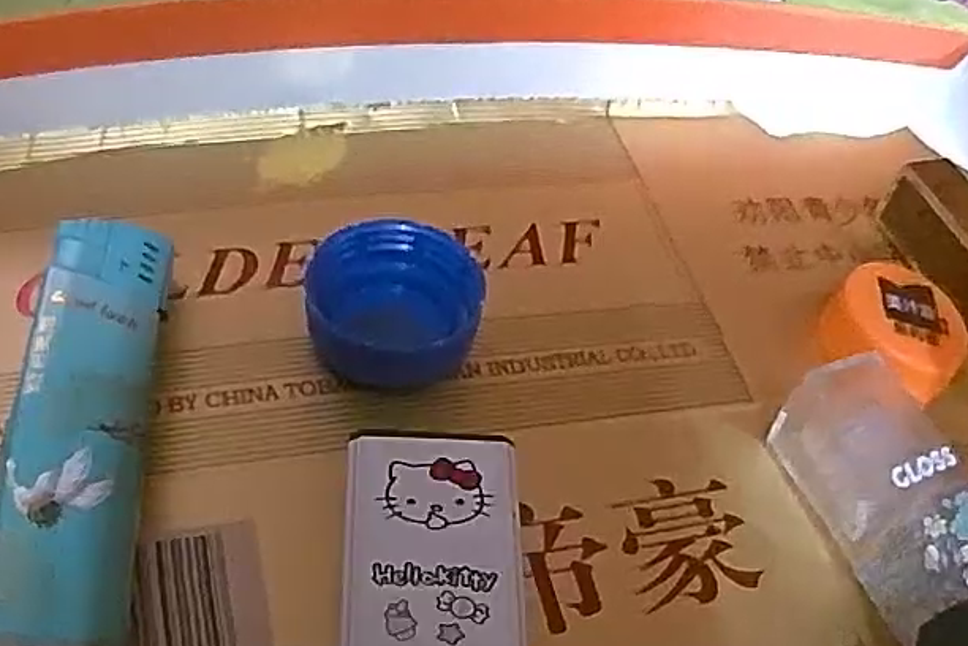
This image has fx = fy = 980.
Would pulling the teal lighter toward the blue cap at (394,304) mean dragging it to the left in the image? no
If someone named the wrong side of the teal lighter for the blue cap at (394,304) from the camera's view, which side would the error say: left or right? left
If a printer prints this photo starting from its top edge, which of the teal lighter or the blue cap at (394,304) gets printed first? the blue cap
